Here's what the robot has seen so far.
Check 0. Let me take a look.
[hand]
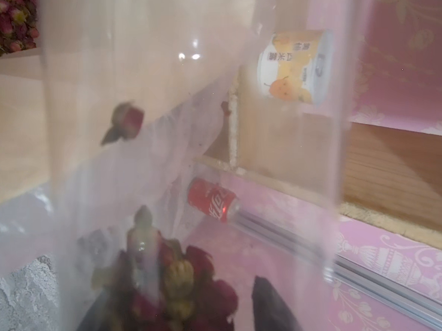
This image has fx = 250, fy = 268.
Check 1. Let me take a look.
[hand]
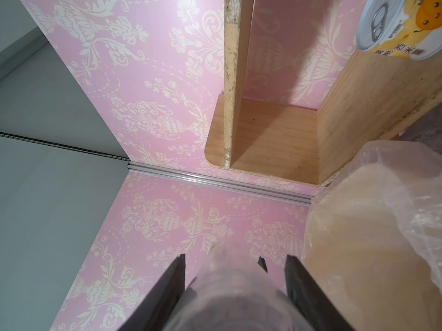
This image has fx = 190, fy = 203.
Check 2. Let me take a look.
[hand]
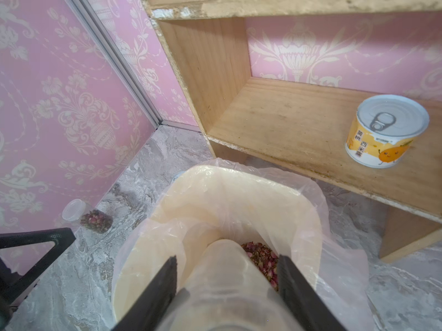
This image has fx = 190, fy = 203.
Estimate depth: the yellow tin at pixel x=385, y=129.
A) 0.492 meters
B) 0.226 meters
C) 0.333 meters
B
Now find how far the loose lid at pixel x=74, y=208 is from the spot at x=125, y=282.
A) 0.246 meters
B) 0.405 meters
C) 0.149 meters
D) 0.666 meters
B
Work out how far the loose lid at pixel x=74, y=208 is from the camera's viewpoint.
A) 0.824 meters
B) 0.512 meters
B
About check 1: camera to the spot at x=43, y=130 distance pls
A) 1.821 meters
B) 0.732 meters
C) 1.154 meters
C
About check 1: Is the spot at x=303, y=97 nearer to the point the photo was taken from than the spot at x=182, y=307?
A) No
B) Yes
A
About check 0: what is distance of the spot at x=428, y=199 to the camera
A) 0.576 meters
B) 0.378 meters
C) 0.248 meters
C
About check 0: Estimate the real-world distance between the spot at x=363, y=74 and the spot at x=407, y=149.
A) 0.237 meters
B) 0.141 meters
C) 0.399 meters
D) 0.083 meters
B
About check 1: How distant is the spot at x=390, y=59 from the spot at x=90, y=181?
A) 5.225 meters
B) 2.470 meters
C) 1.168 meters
C
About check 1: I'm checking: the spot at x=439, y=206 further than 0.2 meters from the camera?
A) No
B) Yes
A
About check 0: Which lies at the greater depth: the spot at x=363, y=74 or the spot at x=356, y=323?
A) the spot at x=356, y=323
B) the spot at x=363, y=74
A
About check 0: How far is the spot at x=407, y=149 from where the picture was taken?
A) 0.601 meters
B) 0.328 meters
B
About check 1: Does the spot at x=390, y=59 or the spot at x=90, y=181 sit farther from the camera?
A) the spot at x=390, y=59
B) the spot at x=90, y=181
B
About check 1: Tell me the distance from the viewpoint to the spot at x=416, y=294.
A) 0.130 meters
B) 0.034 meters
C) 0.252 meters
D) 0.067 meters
C
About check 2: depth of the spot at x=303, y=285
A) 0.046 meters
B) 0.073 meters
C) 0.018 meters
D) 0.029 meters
B
